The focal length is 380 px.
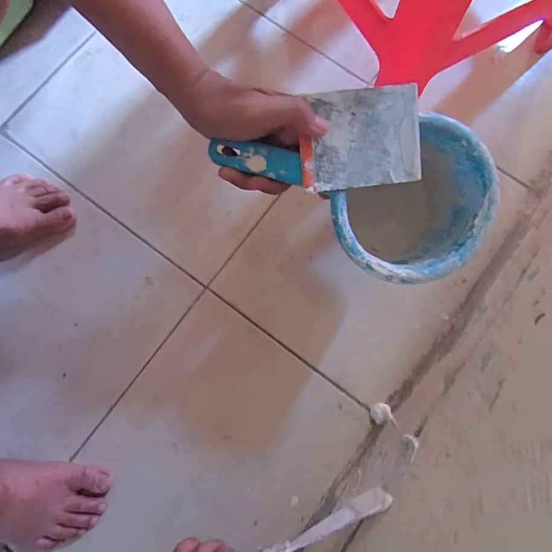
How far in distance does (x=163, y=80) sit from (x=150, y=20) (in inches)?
1.67

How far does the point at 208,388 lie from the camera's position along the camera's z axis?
1.626 feet

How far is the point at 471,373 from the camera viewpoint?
1.246 feet

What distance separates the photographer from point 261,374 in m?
0.500

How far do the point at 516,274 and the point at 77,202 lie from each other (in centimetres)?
58.8

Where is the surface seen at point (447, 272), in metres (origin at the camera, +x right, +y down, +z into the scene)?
(0.154, -0.003, 0.340)

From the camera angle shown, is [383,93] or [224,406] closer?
[383,93]

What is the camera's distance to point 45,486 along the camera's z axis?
0.443 metres

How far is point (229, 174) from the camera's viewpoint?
1.107 feet

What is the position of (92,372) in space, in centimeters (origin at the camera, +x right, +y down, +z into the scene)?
(-24.2, 12.8, 49.8)

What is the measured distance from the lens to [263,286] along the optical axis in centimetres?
52.4

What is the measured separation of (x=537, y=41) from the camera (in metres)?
0.600

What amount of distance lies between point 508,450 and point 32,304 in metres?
0.567

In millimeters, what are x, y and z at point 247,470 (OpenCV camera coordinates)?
(-36, 247, 479)

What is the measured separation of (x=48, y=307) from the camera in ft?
1.713

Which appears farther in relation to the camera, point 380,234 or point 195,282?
point 195,282

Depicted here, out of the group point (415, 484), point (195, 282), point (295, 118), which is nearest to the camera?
point (295, 118)

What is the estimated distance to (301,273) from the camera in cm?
52.7

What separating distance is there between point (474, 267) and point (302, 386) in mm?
298

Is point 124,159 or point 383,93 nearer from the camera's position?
point 383,93

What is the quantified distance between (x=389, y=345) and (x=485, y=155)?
0.275 m

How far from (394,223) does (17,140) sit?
564 millimetres

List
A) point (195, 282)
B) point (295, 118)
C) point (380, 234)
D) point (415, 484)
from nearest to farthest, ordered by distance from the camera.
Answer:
point (295, 118)
point (415, 484)
point (380, 234)
point (195, 282)
